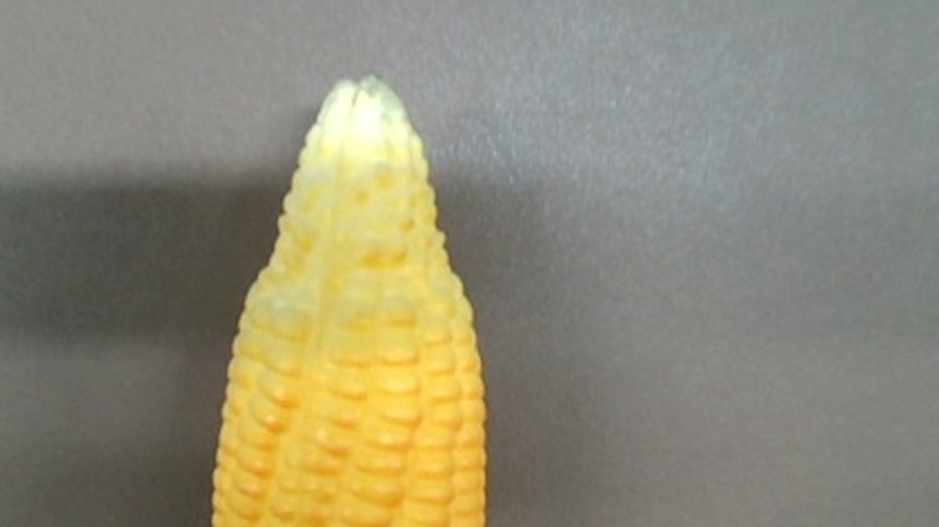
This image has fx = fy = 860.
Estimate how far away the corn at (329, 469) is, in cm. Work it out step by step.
Physical size ~ 4.1 cm
Edges: (217, 469), (484, 471)
Apparent size = sqrt((484 - 217)**2 + (471 - 469)**2) = 267 px
Depth = focal length * physical size / apparent size = 860 * 4.1 / 267 = 13.2 cm
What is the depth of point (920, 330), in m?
0.156
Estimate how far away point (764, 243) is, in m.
0.153
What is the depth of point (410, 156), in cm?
12.8
